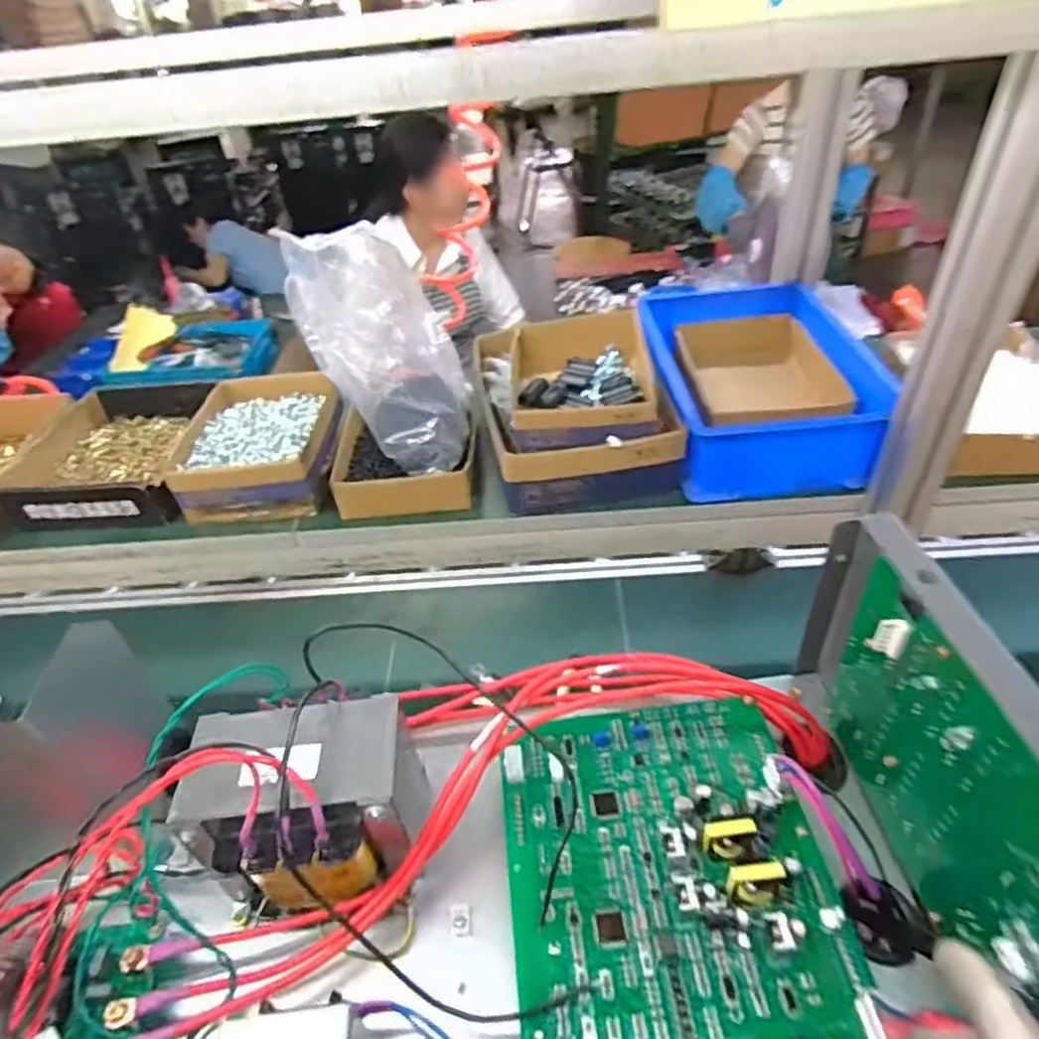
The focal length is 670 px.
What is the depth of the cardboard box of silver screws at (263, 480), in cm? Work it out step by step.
Edge pixels: (169, 457), (333, 457)
Physical span ~ 17.2 cm
Span in the image = 333 - 169 = 164 px
Depth = focal length * physical span / span in the image = 670 * 17.2 / 164 = 70.3 cm
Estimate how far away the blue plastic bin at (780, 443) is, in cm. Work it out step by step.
Edge pixels: (659, 384), (900, 384)
Physical span ~ 25.7 cm
Span in the image = 900 - 659 = 241 px
Depth = focal length * physical span / span in the image = 670 * 25.7 / 241 = 71.4 cm
